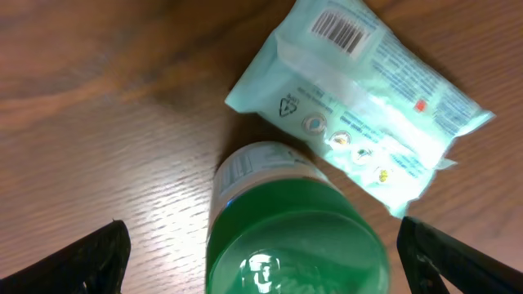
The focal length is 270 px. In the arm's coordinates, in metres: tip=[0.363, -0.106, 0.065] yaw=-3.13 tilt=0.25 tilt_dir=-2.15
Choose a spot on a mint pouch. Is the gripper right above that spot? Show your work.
Mint pouch: at (335, 82)
Spot straight below the gripper: (258, 243)
Gap right in the image ≈ 0.045 m
Gap up in the image ≈ 0.056 m
Image right, in the arm's axes = (cos(yaw), sin(yaw)) = (cos(-3.13), sin(-3.13)) = (-1.000, -0.012)
Image up, in the arm's axes = (-sin(yaw), cos(yaw)) = (0.012, -1.000)
Move = gap right · image right + gap up · image up = 0.045 · (-1.000, -0.012) + 0.056 · (0.012, -1.000) = (-0.044, -0.057) m
New position = tip + move = (0.363, -0.106) + (-0.044, -0.057) = (0.319, -0.163) m
Length of the move = √((-0.044)² + (-0.057)²) = 0.072 m
Lined up (within 0.02 m)? 0.072 ≥ 0.02, so no
